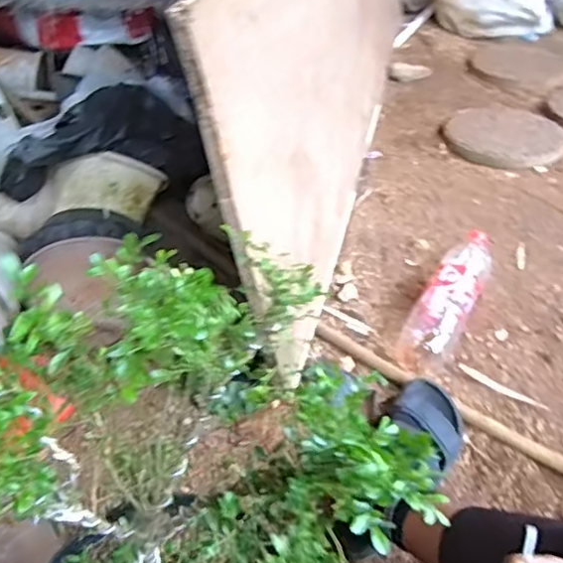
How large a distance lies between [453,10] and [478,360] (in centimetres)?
166.9

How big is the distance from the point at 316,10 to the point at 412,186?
509 mm

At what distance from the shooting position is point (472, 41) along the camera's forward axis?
221.5cm

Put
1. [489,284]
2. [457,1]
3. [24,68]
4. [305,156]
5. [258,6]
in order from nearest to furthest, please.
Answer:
[258,6] < [305,156] < [489,284] < [24,68] < [457,1]

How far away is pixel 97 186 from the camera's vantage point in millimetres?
1078

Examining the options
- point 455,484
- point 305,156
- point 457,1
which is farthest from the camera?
point 457,1

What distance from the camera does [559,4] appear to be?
2.18m

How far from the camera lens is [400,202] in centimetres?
137.5

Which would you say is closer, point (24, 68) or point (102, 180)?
point (102, 180)

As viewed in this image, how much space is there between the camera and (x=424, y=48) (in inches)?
83.85

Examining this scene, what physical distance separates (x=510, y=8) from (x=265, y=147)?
1725 millimetres

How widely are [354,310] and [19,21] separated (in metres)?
1.17

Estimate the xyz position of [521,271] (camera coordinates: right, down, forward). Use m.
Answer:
(0.469, -0.021, 1.187)

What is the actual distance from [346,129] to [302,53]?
0.36 metres

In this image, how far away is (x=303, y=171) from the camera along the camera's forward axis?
0.99m

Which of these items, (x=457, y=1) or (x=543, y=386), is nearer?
(x=543, y=386)

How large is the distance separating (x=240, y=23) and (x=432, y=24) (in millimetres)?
1832

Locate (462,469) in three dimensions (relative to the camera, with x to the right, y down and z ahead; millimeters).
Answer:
(259, 267, 898)

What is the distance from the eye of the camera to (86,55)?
59.57 inches

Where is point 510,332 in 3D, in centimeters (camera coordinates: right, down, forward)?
(40.6, 8.8, 108.8)

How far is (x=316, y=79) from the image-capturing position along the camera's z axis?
3.543 ft

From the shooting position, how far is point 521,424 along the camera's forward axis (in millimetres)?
945
